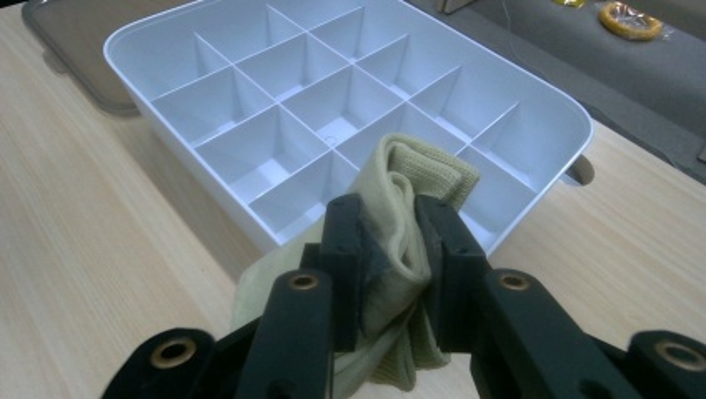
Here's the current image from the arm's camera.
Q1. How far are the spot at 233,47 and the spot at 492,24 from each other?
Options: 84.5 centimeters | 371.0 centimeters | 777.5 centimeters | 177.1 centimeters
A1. 177.1 centimeters

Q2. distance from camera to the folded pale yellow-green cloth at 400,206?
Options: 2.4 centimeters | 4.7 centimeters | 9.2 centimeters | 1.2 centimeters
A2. 9.2 centimeters

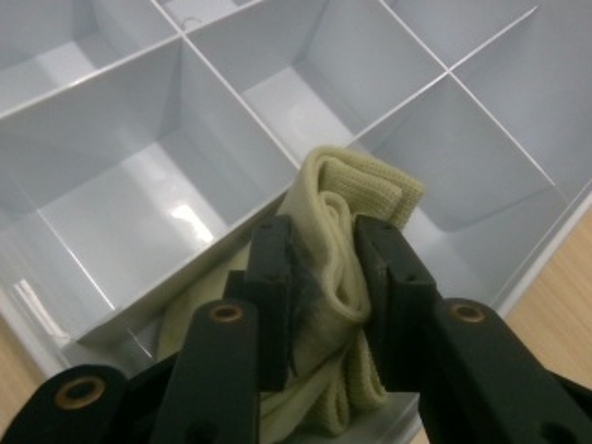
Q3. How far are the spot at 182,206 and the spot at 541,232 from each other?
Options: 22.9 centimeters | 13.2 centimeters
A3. 13.2 centimeters

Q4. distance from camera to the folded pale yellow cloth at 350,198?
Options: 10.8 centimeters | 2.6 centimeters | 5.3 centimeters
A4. 10.8 centimeters

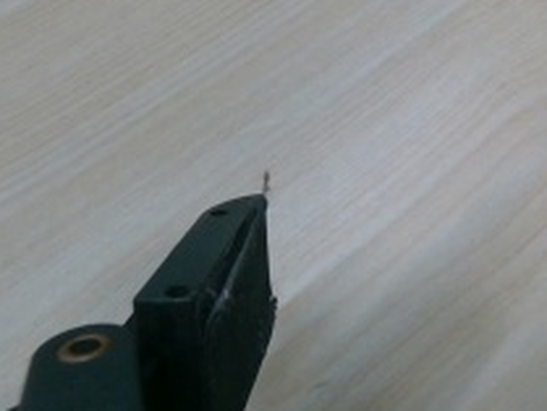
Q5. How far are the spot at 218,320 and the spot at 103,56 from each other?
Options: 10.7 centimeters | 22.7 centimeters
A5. 10.7 centimeters

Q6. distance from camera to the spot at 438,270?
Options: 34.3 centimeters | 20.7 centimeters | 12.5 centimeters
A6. 12.5 centimeters

